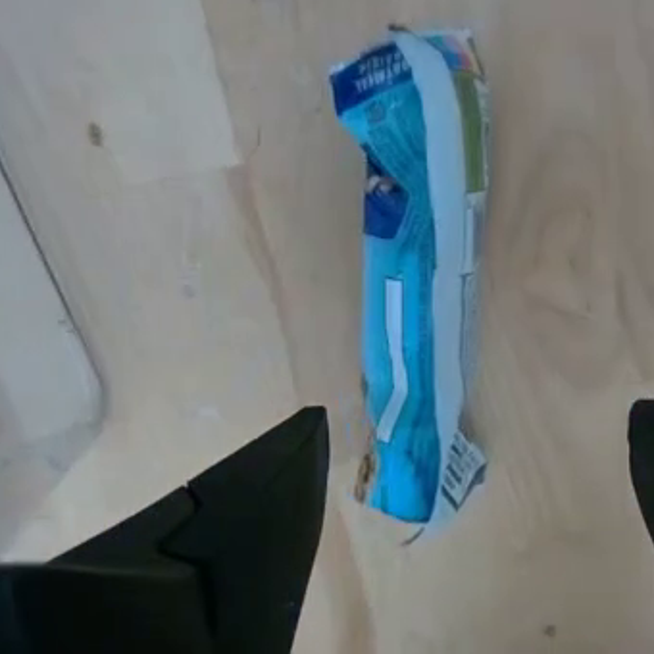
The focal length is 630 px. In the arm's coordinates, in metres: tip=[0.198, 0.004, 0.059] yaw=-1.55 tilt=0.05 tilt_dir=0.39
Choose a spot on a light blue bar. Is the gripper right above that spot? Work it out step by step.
Light blue bar: pixel (416, 377)
Spot straight below the gripper: (461, 334)
Gap right in the picture ≈ -0.011 m
Gap up in the picture ≈ -0.011 m
Picture right, in the arm's axes = (cos(yaw), sin(yaw)) = (cos(-1.55), sin(-1.55)) = (0.021, -1.000)
Picture up, in the arm's axes = (-sin(yaw), cos(yaw)) = (1.000, 0.021)
Move = gap right × picture right + gap up × picture up = -0.011 × (0.021, -1.000) + (-0.011) × (1.000, 0.021) = (-0.011, 0.011) m
Goal = tip + move = (0.198, 0.004) + (-0.011, 0.011) = (0.187, 0.015) m
Distance to move = √((-0.011)² + 0.011²) = 0.016 m
Lined up (within 0.02 m)? 0.016 < 0.02, so yes
